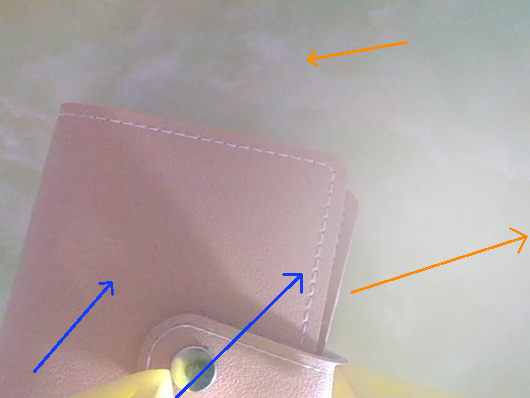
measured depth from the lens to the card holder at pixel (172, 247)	100 millimetres
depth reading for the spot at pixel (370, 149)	124 millimetres
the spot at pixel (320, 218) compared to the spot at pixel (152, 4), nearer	The spot at pixel (320, 218)
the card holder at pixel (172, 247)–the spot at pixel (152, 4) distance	73 millimetres
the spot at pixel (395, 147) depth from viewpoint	124 millimetres
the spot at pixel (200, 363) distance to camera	94 millimetres
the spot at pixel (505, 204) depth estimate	122 millimetres
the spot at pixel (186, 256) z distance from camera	100 millimetres
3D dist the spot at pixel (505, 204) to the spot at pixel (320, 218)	55 millimetres
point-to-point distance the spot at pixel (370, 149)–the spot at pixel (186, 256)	58 millimetres
